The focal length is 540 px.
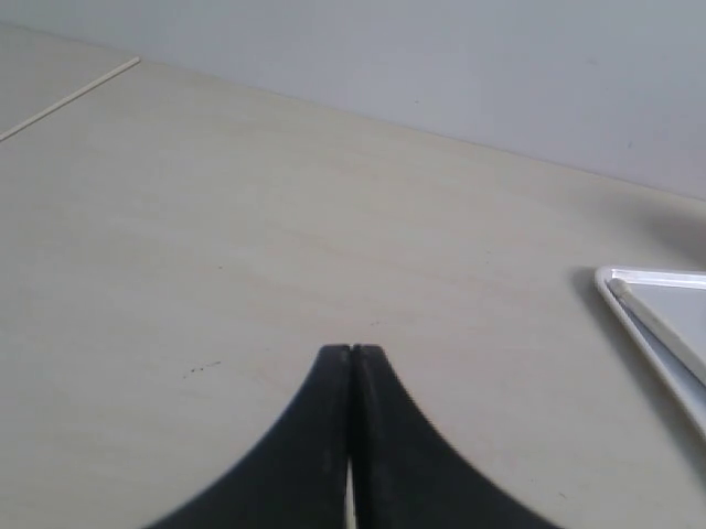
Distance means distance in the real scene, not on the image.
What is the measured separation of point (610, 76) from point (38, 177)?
0.607 m

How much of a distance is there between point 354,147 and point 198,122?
176 millimetres

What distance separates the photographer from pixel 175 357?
13.12 inches

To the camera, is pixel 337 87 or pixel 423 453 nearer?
pixel 423 453

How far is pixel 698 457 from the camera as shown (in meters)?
0.354

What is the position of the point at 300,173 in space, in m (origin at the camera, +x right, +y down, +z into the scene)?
(-0.053, -0.068, 0.555)

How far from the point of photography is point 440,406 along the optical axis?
347 millimetres

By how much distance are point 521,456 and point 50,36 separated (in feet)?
2.366

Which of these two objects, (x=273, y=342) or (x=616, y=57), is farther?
(x=616, y=57)

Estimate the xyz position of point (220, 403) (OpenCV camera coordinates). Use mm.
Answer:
(-76, 95, 315)

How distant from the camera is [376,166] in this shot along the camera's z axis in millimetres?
603

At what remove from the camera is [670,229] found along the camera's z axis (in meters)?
0.612

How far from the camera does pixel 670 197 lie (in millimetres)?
684

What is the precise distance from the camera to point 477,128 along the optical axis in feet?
2.314

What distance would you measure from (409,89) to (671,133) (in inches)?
12.60

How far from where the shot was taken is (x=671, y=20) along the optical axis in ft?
1.958

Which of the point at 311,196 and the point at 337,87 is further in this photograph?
the point at 337,87

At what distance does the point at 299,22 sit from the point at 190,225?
34.6cm

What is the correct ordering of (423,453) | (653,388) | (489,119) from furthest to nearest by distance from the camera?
1. (489,119)
2. (653,388)
3. (423,453)

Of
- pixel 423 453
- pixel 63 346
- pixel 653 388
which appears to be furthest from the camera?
pixel 653 388

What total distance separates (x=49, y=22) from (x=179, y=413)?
61.9 centimetres

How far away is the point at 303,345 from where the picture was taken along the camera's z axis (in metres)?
0.363

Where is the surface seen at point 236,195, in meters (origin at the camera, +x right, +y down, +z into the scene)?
(-0.105, -0.040, 0.492)
